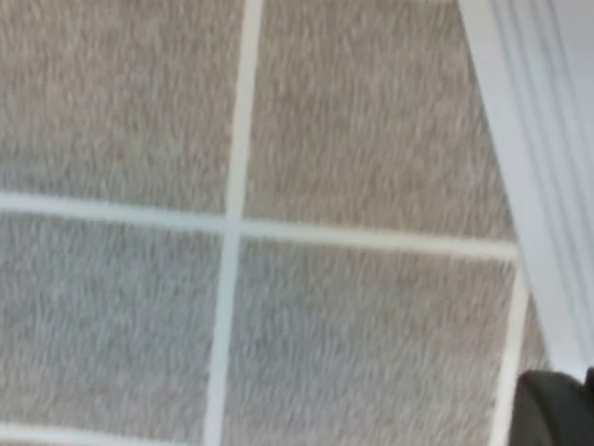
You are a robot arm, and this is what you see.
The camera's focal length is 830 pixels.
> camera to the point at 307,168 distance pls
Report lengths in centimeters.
13.3
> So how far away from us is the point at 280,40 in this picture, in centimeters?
13.0
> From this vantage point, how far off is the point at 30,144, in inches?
5.2
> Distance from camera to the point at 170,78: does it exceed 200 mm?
No.
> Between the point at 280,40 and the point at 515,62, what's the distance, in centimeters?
3.6
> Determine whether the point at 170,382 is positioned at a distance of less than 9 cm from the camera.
No.
